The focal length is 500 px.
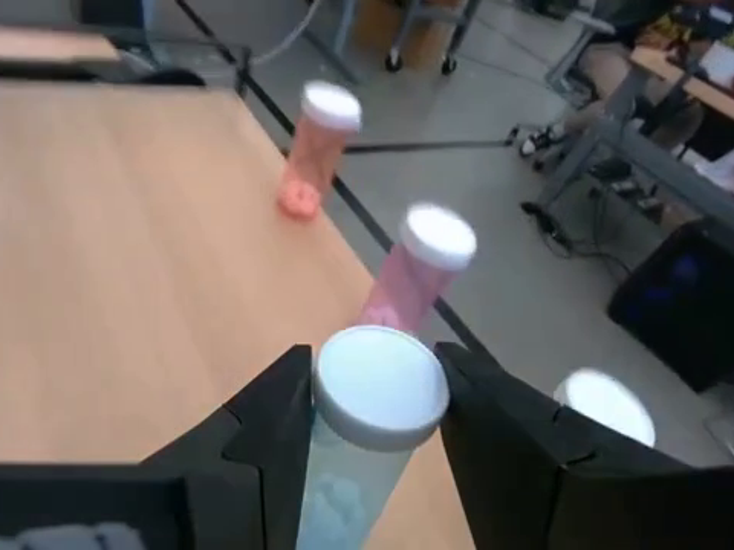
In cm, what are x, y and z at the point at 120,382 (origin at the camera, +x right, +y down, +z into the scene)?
(-8.3, 3.6, 15.8)

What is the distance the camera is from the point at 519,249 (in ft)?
7.683

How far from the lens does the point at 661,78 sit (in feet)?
7.032

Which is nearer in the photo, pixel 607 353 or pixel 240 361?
pixel 240 361

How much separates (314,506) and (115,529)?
8.4 cm

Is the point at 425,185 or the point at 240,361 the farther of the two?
the point at 425,185

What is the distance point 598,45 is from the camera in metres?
2.619

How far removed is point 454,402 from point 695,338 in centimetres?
231.5

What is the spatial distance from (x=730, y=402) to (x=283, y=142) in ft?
7.018

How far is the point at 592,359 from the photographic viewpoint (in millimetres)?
1959

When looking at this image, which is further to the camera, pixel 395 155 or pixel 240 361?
pixel 395 155

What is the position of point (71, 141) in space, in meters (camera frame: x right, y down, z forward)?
(-0.147, -0.066, 0.232)

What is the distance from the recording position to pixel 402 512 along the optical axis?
0.165m

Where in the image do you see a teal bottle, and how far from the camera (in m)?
(360,428), 0.090 m

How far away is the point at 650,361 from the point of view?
2090 millimetres

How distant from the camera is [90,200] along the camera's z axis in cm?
21.0

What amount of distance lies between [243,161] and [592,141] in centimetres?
246.1

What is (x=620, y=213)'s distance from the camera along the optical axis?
2643mm
